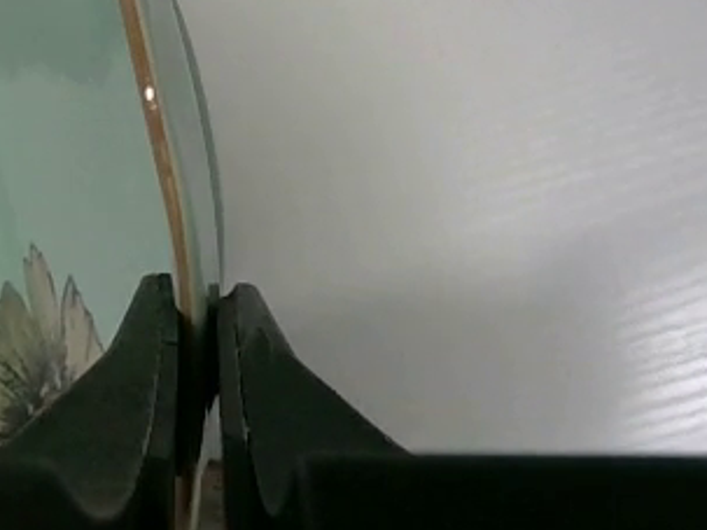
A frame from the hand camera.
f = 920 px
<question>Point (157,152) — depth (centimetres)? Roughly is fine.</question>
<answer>14 centimetres</answer>
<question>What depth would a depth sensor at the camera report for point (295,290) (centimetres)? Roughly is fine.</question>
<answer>35 centimetres</answer>
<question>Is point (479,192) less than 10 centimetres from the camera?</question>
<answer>no</answer>
